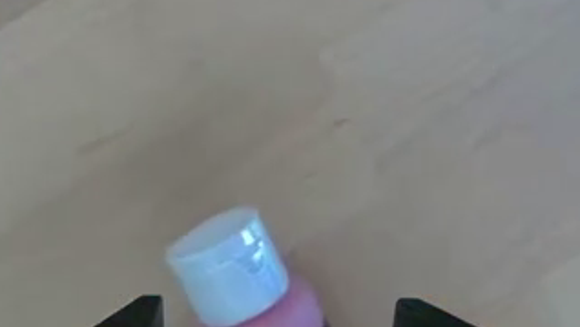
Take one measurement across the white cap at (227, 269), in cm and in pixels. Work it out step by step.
Actual size: about 2.6 cm
Edge pixels: (186, 293), (273, 244)
Size in the image = sqrt((273 - 186)^2 + (293 - 244)^2) = 100 px
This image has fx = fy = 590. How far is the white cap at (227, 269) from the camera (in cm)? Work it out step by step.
Depth = focal length * actual size / size in the image = 590 * 2.6 / 100 = 15.3 cm
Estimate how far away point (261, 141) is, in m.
0.165
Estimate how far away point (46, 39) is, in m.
0.155
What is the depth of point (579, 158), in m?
0.170
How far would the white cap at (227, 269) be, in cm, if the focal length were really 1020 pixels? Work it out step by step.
Depth = focal length * actual size / size in the image = 1020 * 2.6 / 100 = 26.5 cm
